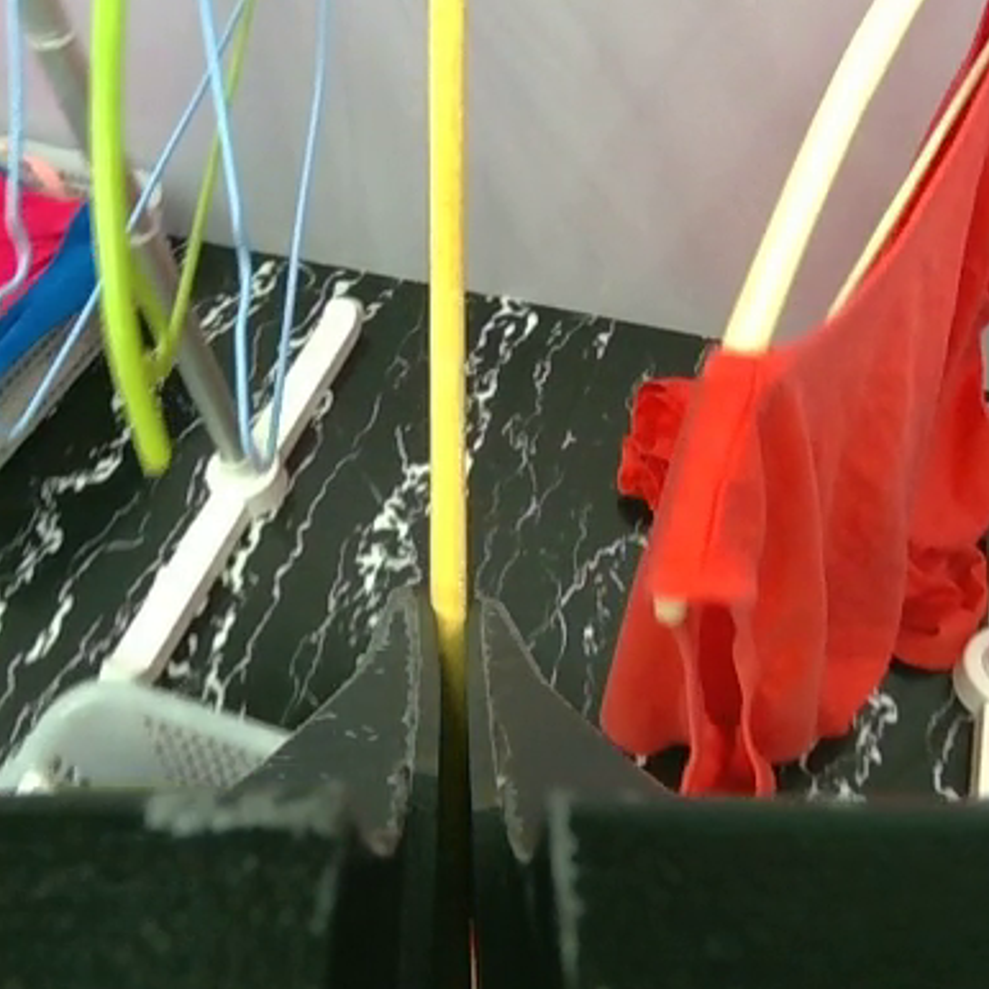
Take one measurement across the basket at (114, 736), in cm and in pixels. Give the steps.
Real span ≈ 14.7 cm
Edges: (28, 735), (282, 732)
Span in the image = sqrt((282 - 28)^2 + (735 - 732)^2) = 254 px
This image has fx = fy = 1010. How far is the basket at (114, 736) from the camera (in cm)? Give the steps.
Depth = focal length * real span / span in the image = 1010 * 14.7 / 254 = 58.5 cm
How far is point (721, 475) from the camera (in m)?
0.263
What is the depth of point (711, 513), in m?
0.266
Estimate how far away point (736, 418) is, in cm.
25.8
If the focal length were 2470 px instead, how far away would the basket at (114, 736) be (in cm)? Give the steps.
Depth = focal length * real span / span in the image = 2470 * 14.7 / 254 = 142.9 cm
